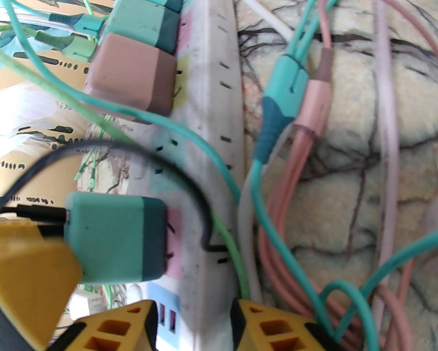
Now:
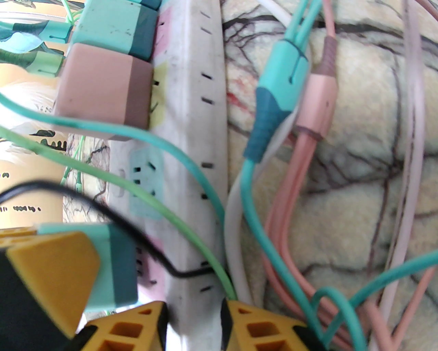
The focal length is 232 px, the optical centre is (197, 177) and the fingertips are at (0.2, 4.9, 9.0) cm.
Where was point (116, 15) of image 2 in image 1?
[143, 14]
